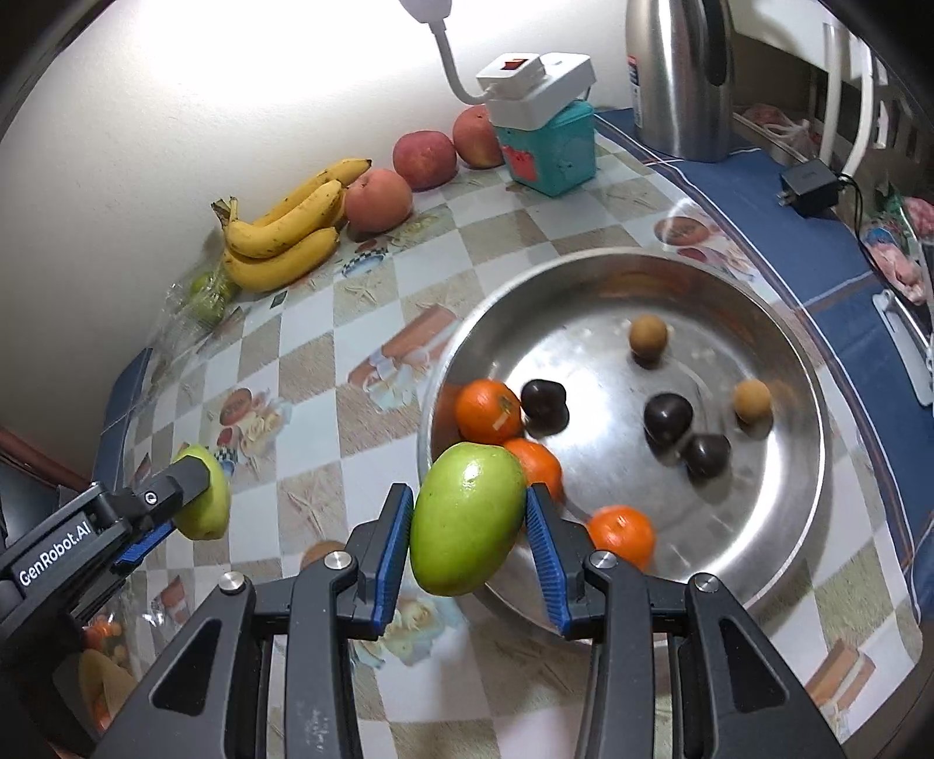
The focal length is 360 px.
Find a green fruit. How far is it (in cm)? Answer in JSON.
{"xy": [471, 496], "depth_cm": 10.7}
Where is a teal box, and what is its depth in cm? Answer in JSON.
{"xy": [549, 159], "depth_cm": 25.7}
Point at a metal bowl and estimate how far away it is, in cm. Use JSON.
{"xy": [559, 322], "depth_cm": 23.0}
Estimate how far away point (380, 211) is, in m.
0.32
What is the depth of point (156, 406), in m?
0.38
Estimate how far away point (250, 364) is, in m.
0.33
